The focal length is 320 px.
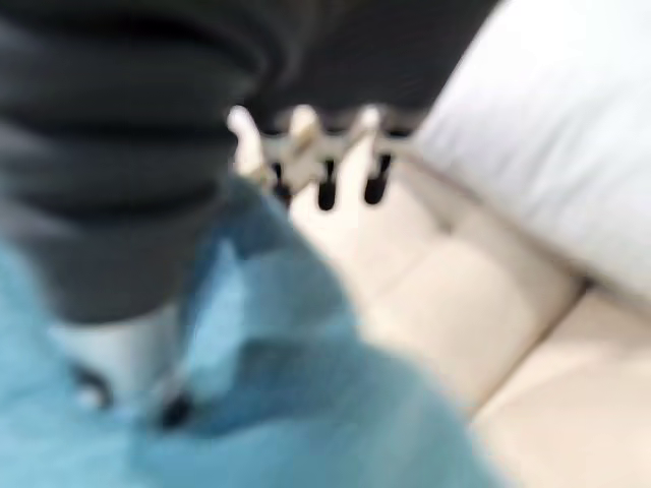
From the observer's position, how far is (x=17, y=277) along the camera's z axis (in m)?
0.08

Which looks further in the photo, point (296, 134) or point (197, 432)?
point (296, 134)

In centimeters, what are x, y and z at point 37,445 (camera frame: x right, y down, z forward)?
(-6.5, 4.5, 7.6)

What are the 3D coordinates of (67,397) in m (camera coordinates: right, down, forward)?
(-0.061, 0.035, 0.081)

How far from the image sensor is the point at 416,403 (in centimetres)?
9.1

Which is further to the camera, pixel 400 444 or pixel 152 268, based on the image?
pixel 400 444

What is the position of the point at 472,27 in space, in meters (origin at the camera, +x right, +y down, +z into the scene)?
(0.036, -0.051, 0.071)

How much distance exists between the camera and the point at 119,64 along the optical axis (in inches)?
1.66

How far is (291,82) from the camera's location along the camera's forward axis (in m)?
0.07

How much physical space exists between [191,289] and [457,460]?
0.09 m

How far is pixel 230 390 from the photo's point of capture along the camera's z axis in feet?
0.29

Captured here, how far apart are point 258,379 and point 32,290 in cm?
5.6

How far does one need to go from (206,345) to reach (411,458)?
0.06 metres

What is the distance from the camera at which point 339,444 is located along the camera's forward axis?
85 mm

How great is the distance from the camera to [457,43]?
0.243 ft

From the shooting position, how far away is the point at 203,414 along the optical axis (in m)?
0.09

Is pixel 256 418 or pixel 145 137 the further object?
pixel 256 418

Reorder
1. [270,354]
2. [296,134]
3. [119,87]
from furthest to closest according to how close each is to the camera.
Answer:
1. [296,134]
2. [270,354]
3. [119,87]

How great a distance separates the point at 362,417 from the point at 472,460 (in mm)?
34

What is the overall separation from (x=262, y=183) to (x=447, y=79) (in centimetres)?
8.3

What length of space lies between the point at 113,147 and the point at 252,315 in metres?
0.06

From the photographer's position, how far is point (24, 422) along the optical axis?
3.02 inches

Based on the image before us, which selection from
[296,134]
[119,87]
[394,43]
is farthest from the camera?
[296,134]
